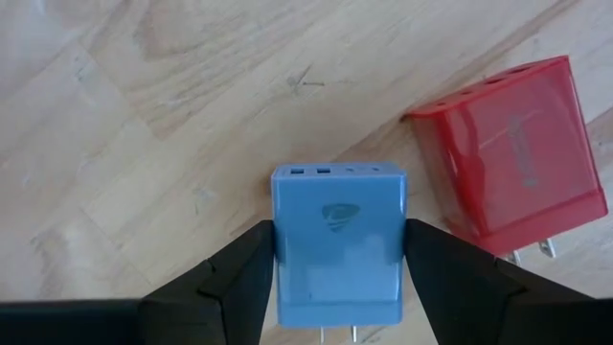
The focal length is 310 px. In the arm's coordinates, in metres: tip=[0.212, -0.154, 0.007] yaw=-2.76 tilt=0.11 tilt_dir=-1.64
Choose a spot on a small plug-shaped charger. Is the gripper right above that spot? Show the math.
Small plug-shaped charger: pixel (339, 200)
Going straight down, the gripper lands at: (337, 229)
Error right in the image ≈ -0.001 m
Error up in the image ≈ 0.014 m
Image right, in the arm's axes = (cos(yaw), sin(yaw)) = (cos(-2.76), sin(-2.76)) = (-0.928, -0.372)
Image up, in the arm's axes = (-sin(yaw), cos(yaw)) = (0.372, -0.928)
Move = error right × image right + error up × image up = -0.001 × (-0.928, -0.372) + 0.014 × (0.372, -0.928) = (0.006, -0.013) m
Target = tip + move = (0.212, -0.154) + (0.006, -0.013) = (0.218, -0.167) m
Distance to move = √(0.006² + (-0.013)²) = 0.014 m
Lined up (within 0.02 m)? 0.014 < 0.02, so yes
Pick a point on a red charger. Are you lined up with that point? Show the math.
Red charger: pixel (501, 133)
Going straight down, the gripper lands at: (337, 229)
Error right in the image ≈ 0.050 m
Error up in the image ≈ 0.035 m
Image right, in the arm's axes = (cos(yaw), sin(yaw)) = (cos(-2.76), sin(-2.76)) = (-0.928, -0.372)
Image up, in the arm's axes = (-sin(yaw), cos(yaw)) = (0.372, -0.928)
Move = error right × image right + error up × image up = 0.050 × (-0.928, -0.372) + 0.035 × (0.372, -0.928) = (-0.033, -0.051) m
Target = tip + move = (0.212, -0.154) + (-0.033, -0.051) = (0.179, -0.205) m
Distance to move = √((-0.033)² + (-0.051)²) = 0.061 m
Lined up (within 0.02 m)? 0.061 ≥ 0.02, so no
